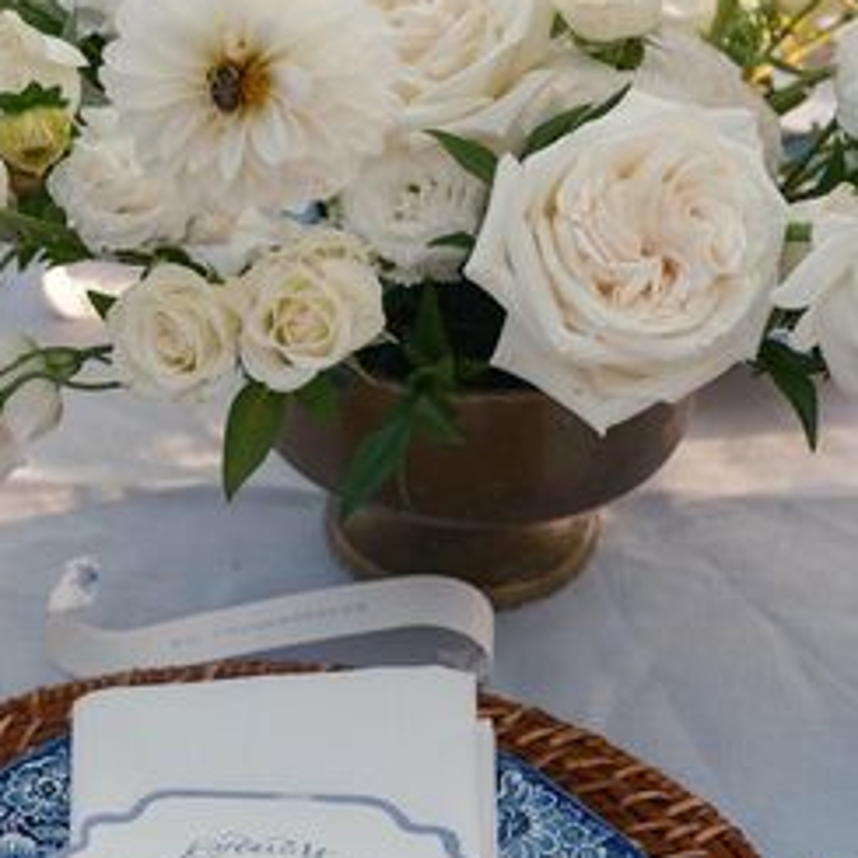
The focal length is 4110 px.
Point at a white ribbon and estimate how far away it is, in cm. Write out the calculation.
Pixel: (281, 628)
Edges: (47, 632), (492, 621)
Size in pixels = sqrt((492 - 47)**2 + (632 - 621)**2) = 445 px
Real size ~ 14.6 cm
Depth = focal length * real size / size in pixels = 4110 * 14.6 / 445 = 134.8 cm
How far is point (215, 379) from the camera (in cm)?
119.7
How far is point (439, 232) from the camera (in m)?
1.18
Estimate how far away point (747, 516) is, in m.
1.44
